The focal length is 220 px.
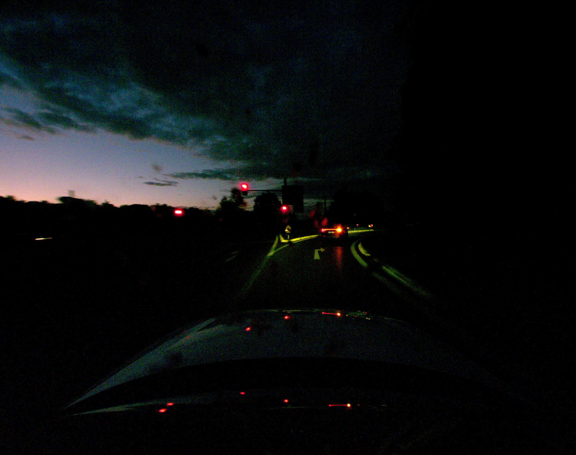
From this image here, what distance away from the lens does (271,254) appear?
463 inches

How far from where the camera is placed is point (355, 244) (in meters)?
16.3

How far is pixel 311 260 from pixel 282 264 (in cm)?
160

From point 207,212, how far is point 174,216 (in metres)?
8.38

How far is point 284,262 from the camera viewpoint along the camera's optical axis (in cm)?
910

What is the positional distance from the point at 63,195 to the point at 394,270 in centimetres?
3942

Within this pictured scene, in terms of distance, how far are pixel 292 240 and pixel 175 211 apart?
50042mm

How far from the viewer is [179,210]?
197 ft

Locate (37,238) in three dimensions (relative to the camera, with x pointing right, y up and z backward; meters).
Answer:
(-35.63, -1.75, -30.22)

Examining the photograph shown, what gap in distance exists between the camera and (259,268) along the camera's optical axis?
7.84m

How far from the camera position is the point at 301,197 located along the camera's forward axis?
85.4 ft

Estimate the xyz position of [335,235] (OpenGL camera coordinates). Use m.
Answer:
(3.42, -0.71, -17.14)

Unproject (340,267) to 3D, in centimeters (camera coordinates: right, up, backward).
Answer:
(175, -149, -786)

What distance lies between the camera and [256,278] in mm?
6524

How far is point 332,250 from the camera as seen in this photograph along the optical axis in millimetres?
12857

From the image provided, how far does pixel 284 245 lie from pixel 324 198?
32010 mm

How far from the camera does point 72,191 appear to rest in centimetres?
2945
